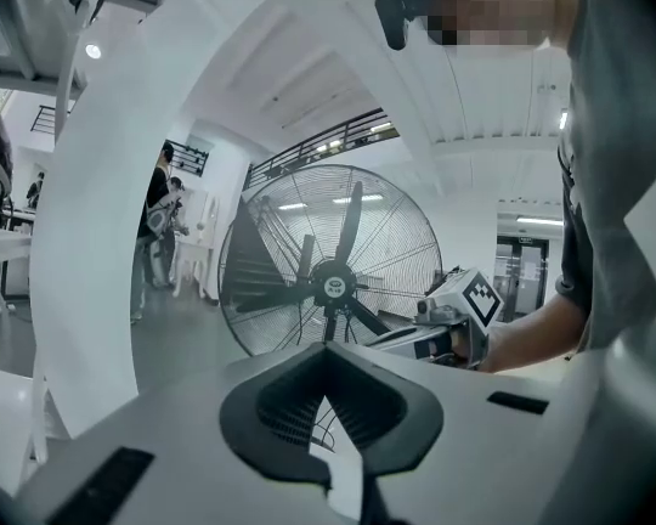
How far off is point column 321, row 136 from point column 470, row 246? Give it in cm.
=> about 411.9 cm
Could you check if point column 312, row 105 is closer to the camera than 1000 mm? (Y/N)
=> N
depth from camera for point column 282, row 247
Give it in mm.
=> about 577 mm
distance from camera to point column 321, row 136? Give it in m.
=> about 3.959 m
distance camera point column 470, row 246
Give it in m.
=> about 2.770 m
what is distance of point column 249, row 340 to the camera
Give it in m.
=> about 0.589 m
